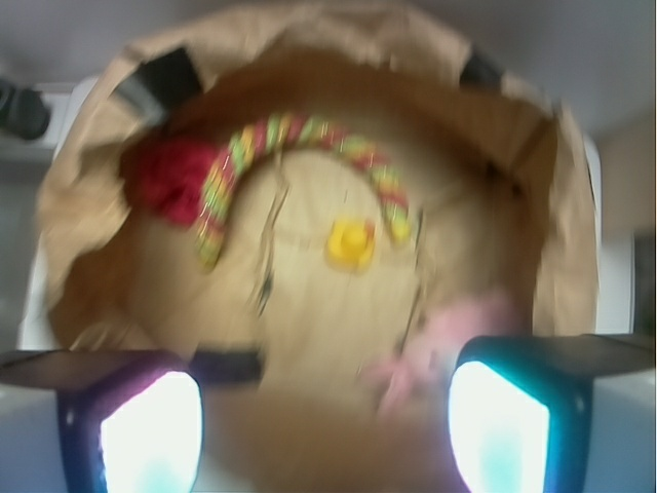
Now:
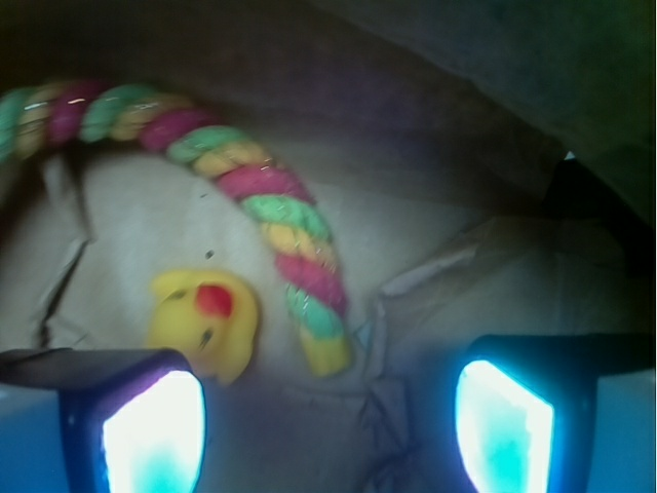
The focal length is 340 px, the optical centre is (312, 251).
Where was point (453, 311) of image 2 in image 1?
[454, 218]
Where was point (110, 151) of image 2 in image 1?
[294, 145]
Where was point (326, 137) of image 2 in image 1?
[398, 142]
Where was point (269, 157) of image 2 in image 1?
[377, 150]
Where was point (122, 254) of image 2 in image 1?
[303, 194]
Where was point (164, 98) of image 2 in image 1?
[333, 123]
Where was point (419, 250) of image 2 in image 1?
[439, 192]
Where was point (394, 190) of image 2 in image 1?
[428, 166]
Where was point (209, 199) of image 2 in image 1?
[344, 169]
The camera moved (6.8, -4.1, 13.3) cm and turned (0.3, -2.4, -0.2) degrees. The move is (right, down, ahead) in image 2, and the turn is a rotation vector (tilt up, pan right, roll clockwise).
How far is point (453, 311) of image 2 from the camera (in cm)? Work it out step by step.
In image 1: (454, 218)
Lens distortion: small
Without the rotation = (454, 218) rotated by (-0.3, 2.4, 0.2) degrees = (471, 220)
Shift in y = 220 - 311 = -91 px
Pixels from centre = 220 - 251 = -31 px
Depth = (focal length × move down - pixels from centre × move ahead) / shift = (340 × (-4.1) - (-31) × 13.3) / (-91) = (-1394 - (-412.3)) / (-91) = -981.7 / (-91) = 10.8 cm
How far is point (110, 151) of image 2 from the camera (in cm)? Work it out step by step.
In image 1: (294, 145)
Lens distortion: too large to triangulate
Depth by eye ≈ 11.5 cm
